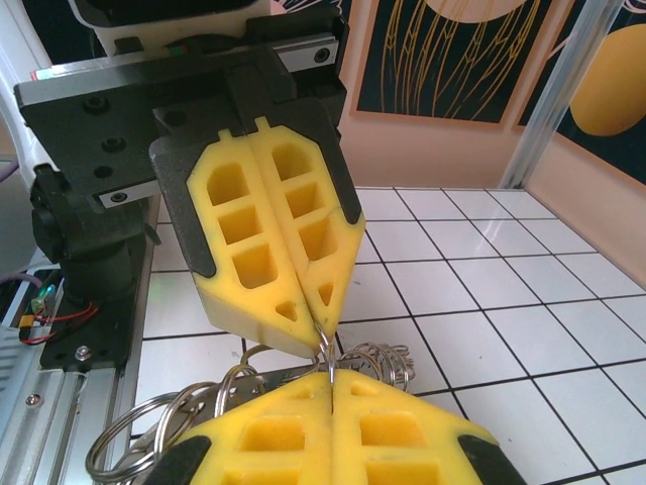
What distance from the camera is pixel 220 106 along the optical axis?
115mm

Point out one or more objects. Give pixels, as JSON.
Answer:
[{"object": "split rings", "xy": [151, 434]}]

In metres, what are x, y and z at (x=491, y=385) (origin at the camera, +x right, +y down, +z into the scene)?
(0.177, 0.145, 0.415)

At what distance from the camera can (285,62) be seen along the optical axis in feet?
0.45

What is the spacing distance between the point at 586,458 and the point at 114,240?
0.48 m

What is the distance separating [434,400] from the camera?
39.0 centimetres

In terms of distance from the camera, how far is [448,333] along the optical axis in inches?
18.31

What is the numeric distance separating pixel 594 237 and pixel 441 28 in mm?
460

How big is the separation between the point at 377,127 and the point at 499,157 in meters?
0.30

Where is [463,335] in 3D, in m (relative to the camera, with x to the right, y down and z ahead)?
(0.165, 0.104, 0.466)

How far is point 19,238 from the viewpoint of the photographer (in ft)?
1.56

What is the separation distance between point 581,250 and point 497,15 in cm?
41.9

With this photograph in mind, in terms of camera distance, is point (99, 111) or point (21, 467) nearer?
point (99, 111)

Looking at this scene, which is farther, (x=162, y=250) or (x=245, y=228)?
(x=162, y=250)

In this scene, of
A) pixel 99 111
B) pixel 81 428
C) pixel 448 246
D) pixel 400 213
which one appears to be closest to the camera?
pixel 99 111

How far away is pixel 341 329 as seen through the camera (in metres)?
0.44

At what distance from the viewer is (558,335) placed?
49.0 centimetres

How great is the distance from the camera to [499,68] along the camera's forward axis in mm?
721
